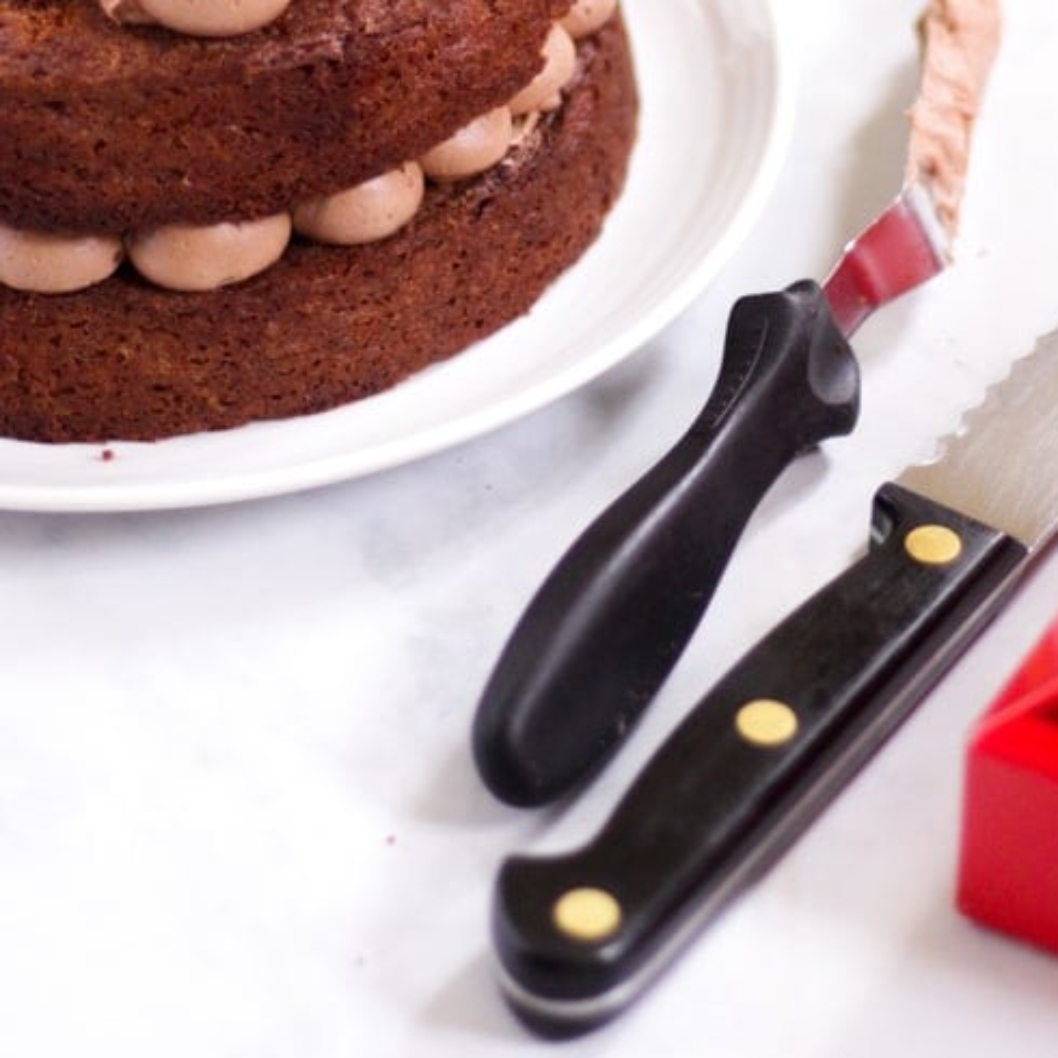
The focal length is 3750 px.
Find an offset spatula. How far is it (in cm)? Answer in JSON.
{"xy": [726, 452], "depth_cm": 67.8}
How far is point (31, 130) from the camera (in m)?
0.68
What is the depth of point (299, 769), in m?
0.67
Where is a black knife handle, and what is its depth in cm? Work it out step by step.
Pixel: (748, 765)
Endpoints: (514, 1007), (981, 527)
Apparent size = √((981 − 514)² + (1007 − 527)²) = 670 px
Physical size ≈ 11.2 cm
Depth = focal length × physical size / apparent size = 3750 × 11.2 / 670 = 62.7 cm
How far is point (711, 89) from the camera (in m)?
0.82
